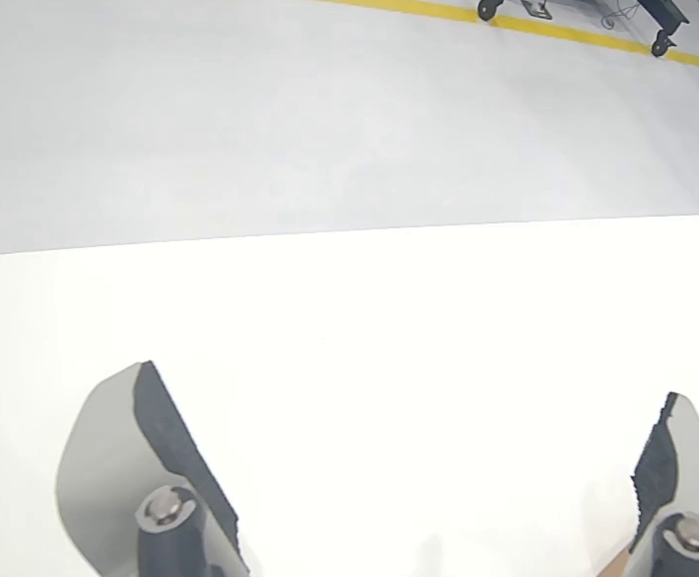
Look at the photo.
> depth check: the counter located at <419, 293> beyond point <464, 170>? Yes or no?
No.
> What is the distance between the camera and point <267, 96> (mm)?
Looking through the camera, point <267, 96> is about 1440 mm away.
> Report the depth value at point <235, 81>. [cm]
Measured from the camera, point <235, 81> is 145.0 cm away.
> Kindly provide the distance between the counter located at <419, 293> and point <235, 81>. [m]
Going straight from the counter located at <419, 293> to point <235, 81> covers 1.263 m.
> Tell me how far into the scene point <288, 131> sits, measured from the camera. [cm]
From the viewpoint of this photo, point <288, 131> is 138.0 cm away.
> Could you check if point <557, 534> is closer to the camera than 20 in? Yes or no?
Yes.
